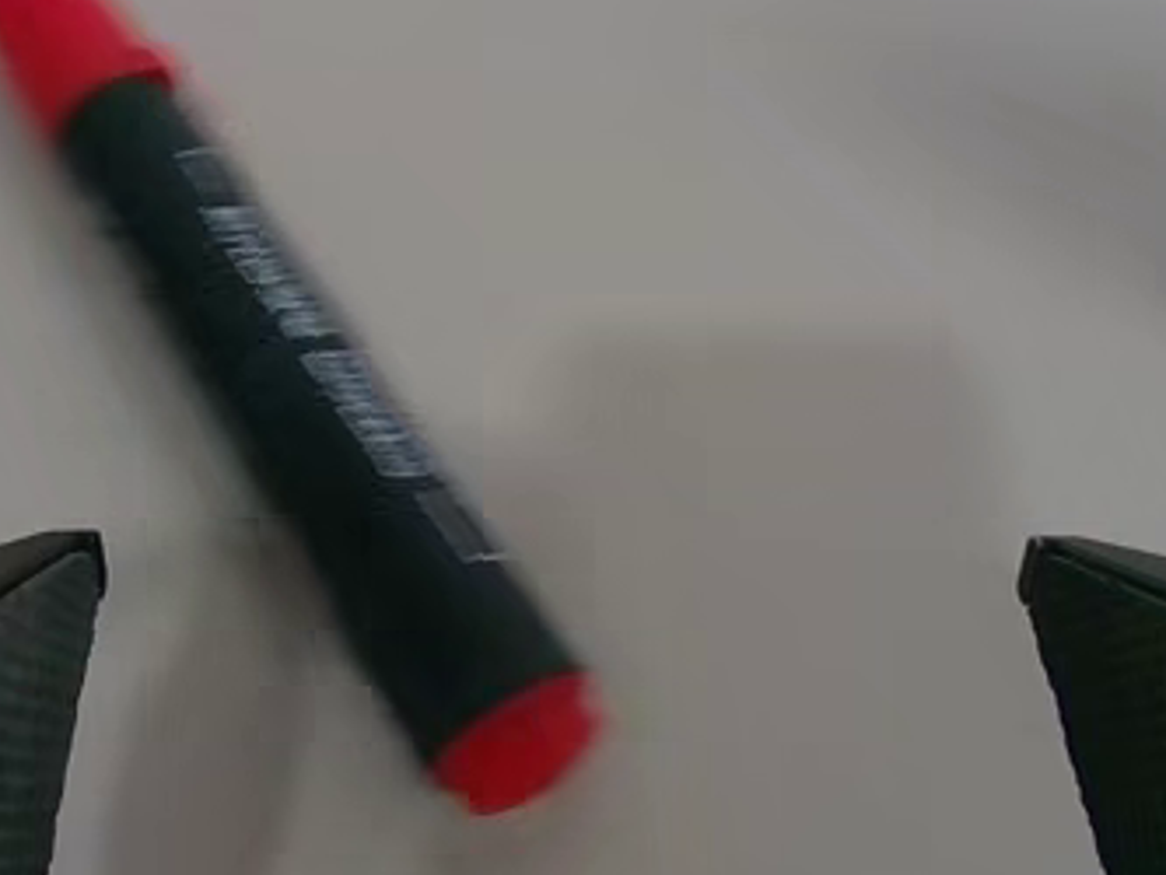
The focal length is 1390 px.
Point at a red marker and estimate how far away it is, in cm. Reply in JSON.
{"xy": [456, 645], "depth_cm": 12.0}
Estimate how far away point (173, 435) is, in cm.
14.2
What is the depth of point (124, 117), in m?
0.150
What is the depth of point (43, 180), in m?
0.158
